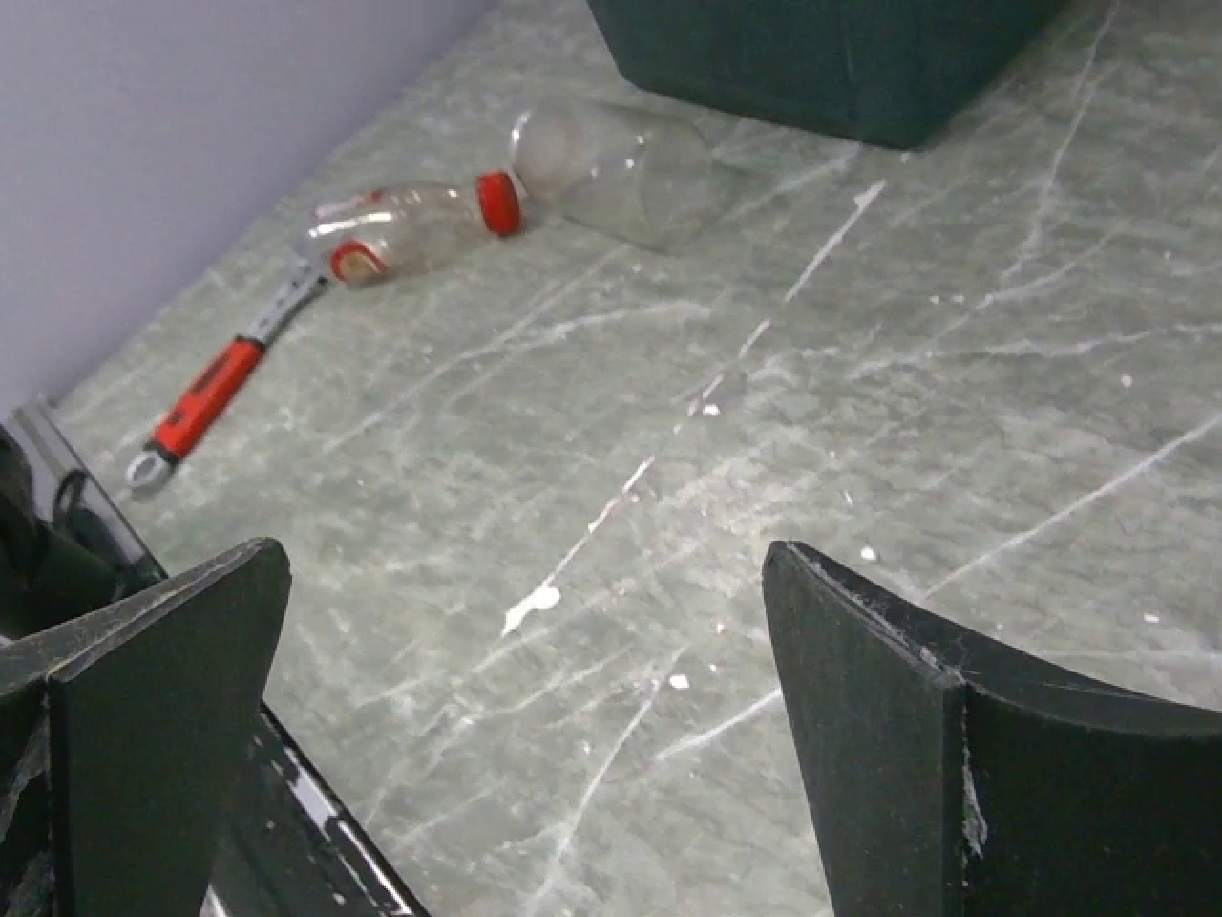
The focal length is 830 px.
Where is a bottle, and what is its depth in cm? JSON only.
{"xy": [403, 228], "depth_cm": 56.9}
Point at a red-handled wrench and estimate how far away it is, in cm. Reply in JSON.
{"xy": [212, 386], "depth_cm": 58.4}
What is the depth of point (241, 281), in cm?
69.0
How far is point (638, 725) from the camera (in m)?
0.340
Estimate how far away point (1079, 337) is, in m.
0.364
